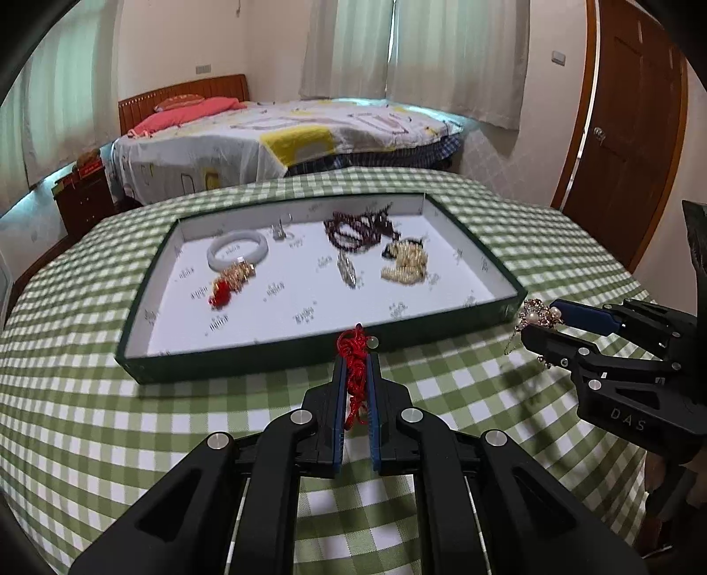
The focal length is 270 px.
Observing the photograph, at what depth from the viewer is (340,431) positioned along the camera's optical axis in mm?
72

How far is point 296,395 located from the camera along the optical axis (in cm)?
16.6

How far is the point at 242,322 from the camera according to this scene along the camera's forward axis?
20.6cm

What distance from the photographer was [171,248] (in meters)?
0.252

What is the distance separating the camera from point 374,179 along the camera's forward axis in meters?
0.503

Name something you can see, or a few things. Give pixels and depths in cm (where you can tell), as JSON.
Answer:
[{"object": "bed", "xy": [287, 142], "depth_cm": 52.8}, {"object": "red knotted cord charm", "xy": [355, 376]}, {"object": "wooden door", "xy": [632, 146]}, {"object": "silver brooch", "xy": [347, 270], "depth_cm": 25.7}, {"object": "white bangle", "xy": [239, 252]}]

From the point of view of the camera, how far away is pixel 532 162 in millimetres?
1269

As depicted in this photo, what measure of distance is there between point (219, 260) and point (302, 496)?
227mm

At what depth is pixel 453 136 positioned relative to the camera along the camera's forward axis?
4.319 feet

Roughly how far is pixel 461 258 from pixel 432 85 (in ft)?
5.256

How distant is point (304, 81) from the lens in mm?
1663

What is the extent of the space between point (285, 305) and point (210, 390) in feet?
0.309

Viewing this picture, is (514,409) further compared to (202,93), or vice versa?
(202,93)

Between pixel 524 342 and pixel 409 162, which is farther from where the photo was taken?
pixel 409 162

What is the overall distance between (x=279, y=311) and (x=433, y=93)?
1.718m

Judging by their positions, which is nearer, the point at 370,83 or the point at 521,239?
the point at 521,239

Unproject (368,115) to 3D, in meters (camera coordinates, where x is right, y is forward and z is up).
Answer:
(0.050, 1.001, 0.794)

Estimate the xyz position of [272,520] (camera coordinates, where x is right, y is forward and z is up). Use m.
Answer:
(-0.017, 0.038, -0.045)
